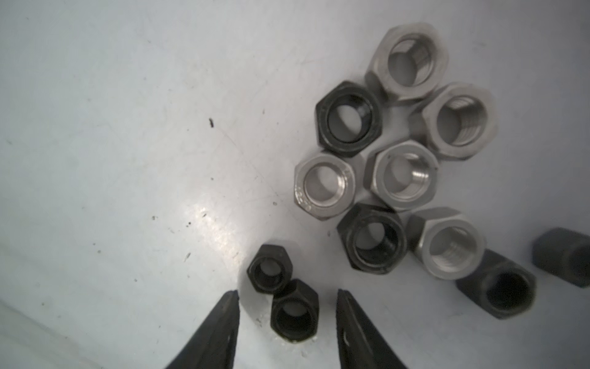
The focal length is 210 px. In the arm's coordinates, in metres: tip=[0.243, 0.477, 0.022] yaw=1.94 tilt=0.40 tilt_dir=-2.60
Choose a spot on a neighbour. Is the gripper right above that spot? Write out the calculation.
Neighbour: pixel (269, 268)
Spot straight below the gripper: (291, 302)
Offset right in the image ≈ -0.010 m
Offset up in the image ≈ 0.015 m
Image right, in the arm's axes = (cos(yaw), sin(yaw)) = (cos(1.94), sin(1.94)) = (-0.361, 0.933)
Image up, in the arm's axes = (-sin(yaw), cos(yaw)) = (-0.933, -0.361)
Move = offset right × image right + offset up × image up = -0.010 × (-0.361, 0.933) + 0.015 × (-0.933, -0.361) = (-0.010, -0.015) m
New position = tip + move = (0.243, 0.477) + (-0.010, -0.015) = (0.233, 0.462) m
Distance to move = √((-0.010)² + (-0.015)²) = 0.018 m
Lined up (within 0.02 m)? 0.018 < 0.02, so yes
